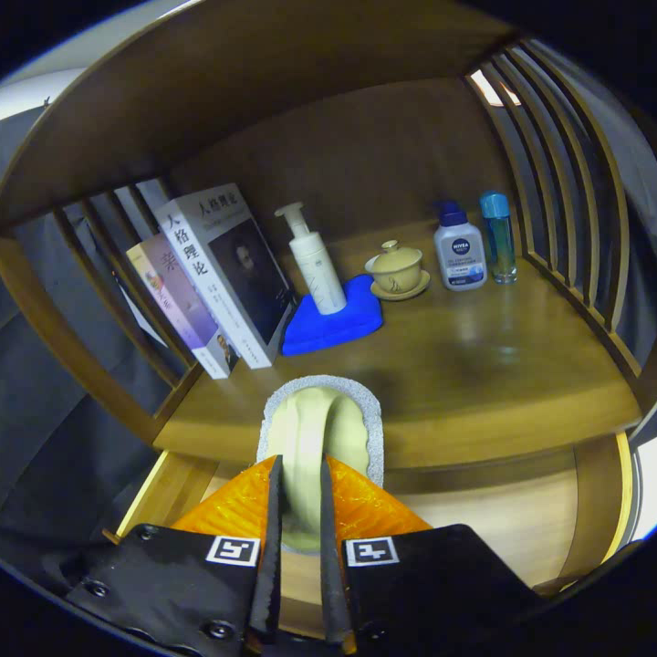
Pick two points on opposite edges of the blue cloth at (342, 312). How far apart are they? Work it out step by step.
Actual size ≈ 13.4 cm
Endpoints: (285, 333), (377, 300)
Size in pixels = sqrt((377 - 285)^2 + (333 - 300)^2) = 98 px
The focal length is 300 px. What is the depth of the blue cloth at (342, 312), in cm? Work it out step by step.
Depth = focal length * actual size / size in pixels = 300 * 13.4 / 98 = 41.0 cm
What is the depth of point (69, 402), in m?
0.646
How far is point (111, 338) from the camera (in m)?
0.769
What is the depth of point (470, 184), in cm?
33.3
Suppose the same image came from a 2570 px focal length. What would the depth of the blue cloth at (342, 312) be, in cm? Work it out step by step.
Depth = focal length * actual size / size in pixels = 2570 * 13.4 / 98 = 351.4 cm
